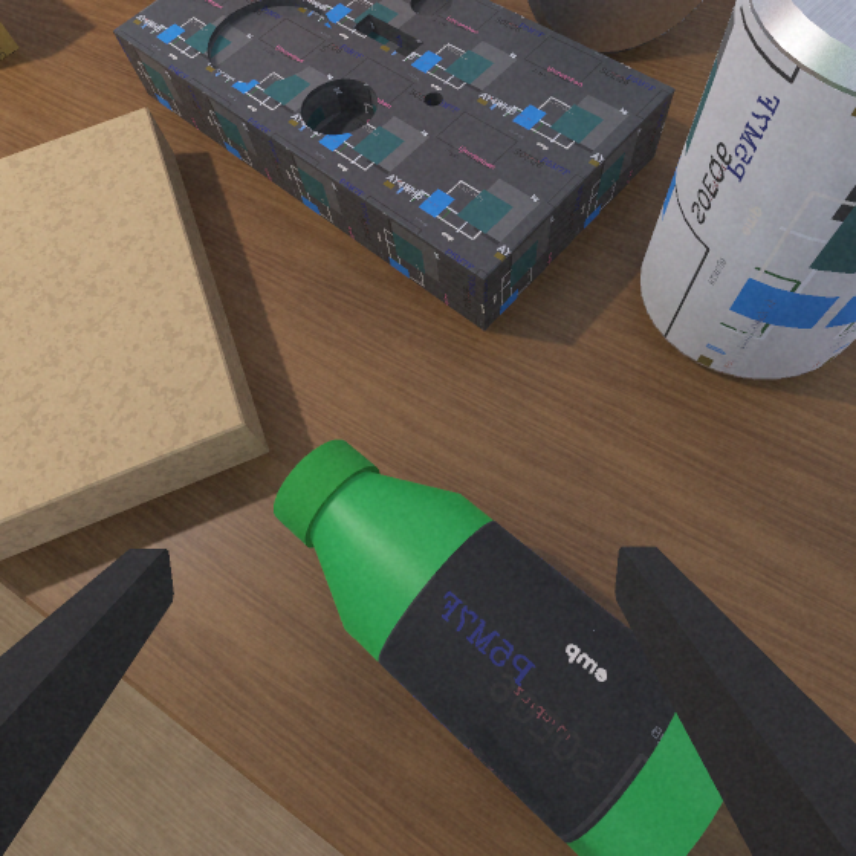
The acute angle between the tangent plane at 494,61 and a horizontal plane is 0 degrees.
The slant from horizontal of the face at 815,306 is 90 degrees.
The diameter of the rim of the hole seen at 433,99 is 0.7 cm.
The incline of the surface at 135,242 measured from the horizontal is 0 degrees.
